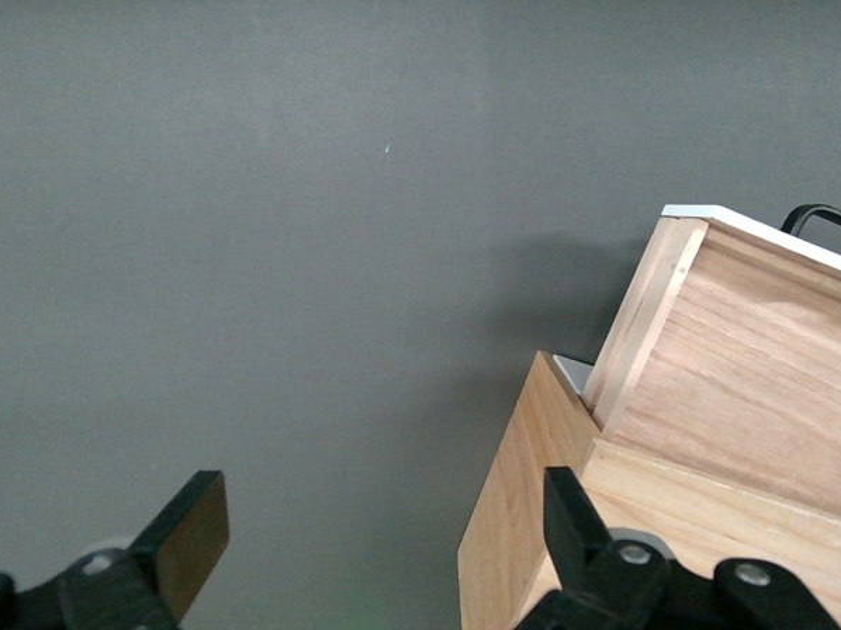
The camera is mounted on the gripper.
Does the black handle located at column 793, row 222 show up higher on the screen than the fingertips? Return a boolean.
True
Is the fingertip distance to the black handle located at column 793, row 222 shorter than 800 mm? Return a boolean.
True
